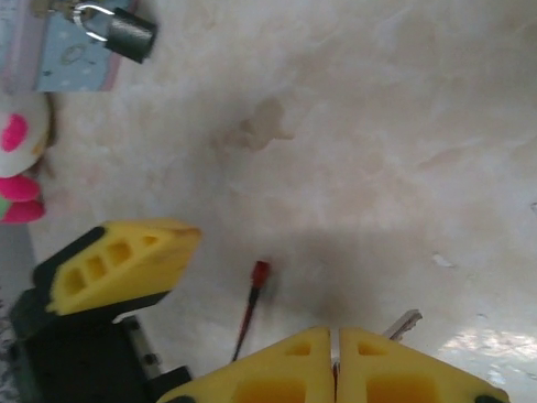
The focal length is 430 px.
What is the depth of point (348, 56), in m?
0.212
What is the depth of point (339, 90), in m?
0.218
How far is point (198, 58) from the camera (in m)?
0.288
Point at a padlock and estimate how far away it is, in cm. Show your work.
Pixel: (131, 37)
Edges: (104, 46), (121, 9)
Span in the image = sqrt((121 - 104)^2 + (46 - 9)^2) = 41 px
Real span: about 3.0 cm
Distance = focal length * real span / span in the image = 430 * 3.0 / 41 = 31.5 cm
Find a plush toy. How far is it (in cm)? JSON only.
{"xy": [11, 121], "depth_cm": 41.0}
